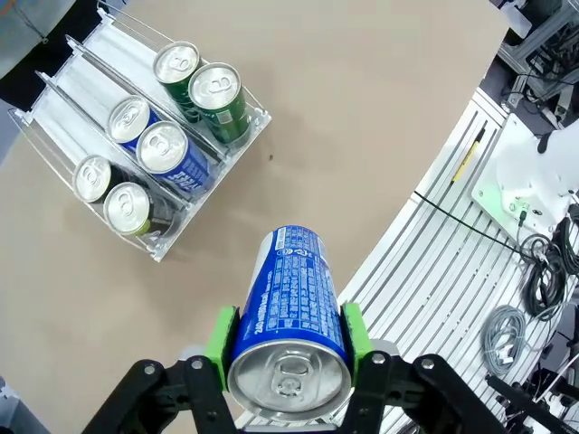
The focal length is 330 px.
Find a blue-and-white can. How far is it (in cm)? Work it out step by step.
Pixel: (167, 154)
Opposite edges: (157, 177), (194, 144)
Size in the image = √((194 - 157)² + (177 - 144)²) = 50 px
Physical size ≈ 4.7 cm
Distance = focal length × physical size / size in the image = 330 × 4.7 / 50 = 31.0 cm
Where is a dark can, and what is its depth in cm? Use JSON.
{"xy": [136, 212], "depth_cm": 29.8}
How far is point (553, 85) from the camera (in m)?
1.215
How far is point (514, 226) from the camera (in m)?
0.562
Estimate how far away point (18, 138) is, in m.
0.419
